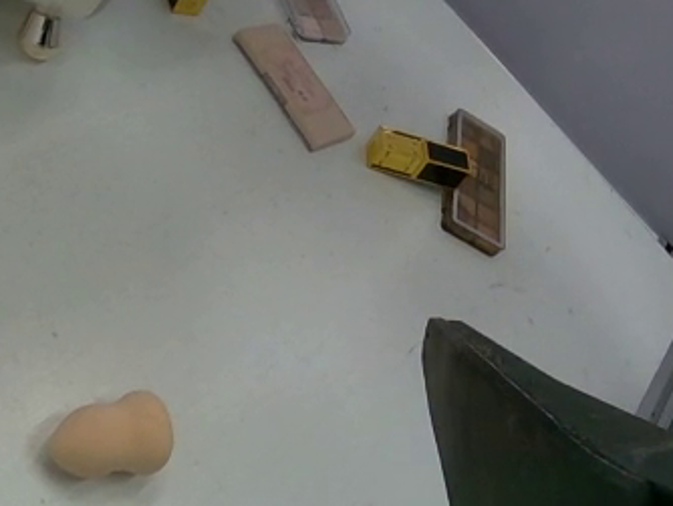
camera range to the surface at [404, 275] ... 21.7 inches
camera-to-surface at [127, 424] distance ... 13.7 inches
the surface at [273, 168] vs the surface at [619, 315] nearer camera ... The surface at [273, 168]
